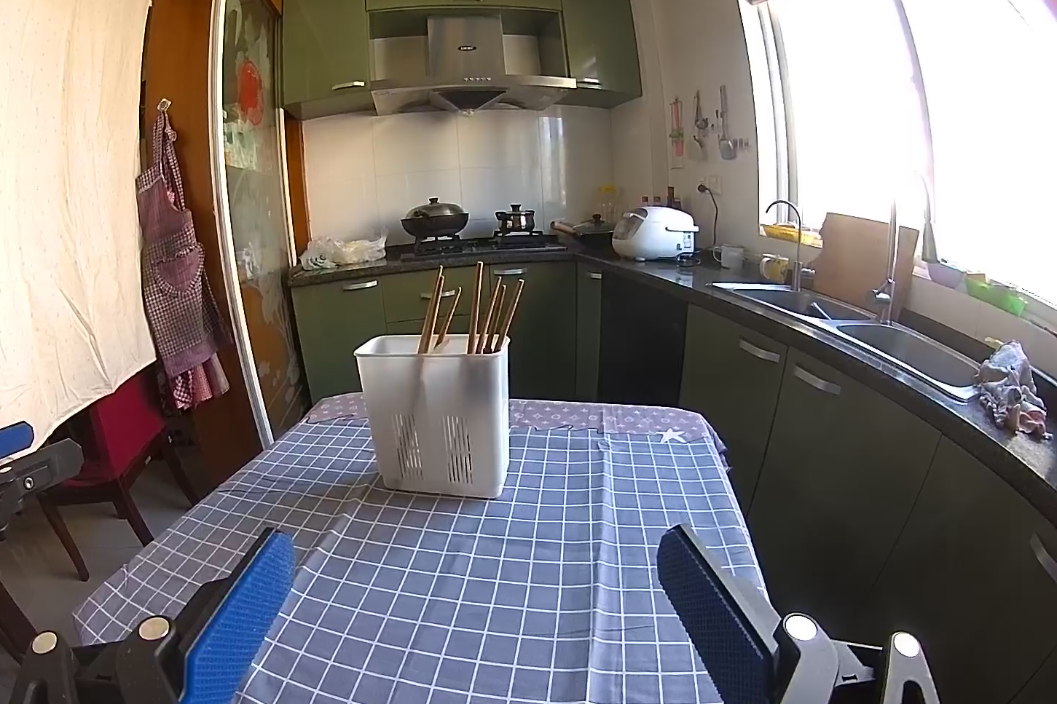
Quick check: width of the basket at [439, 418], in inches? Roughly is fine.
About 6 inches across.
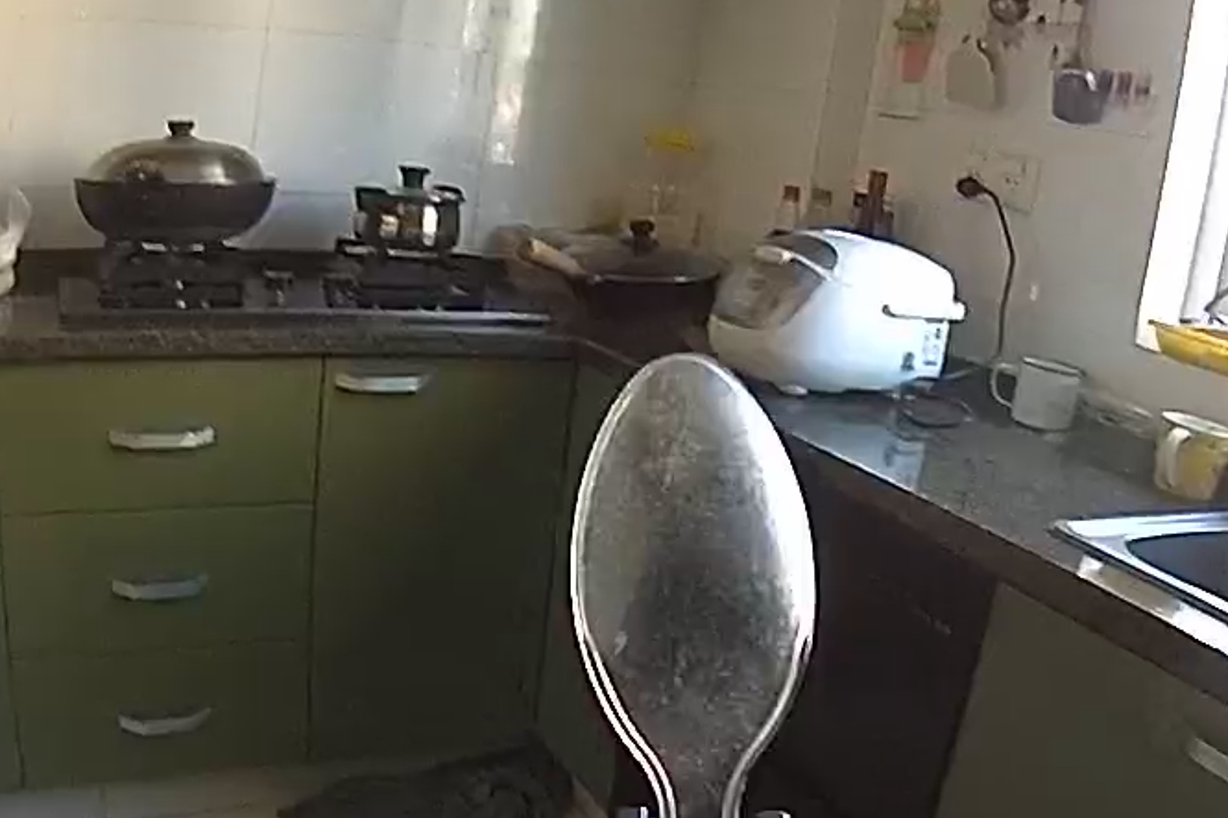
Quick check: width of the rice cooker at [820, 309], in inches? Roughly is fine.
About 8 inches across.
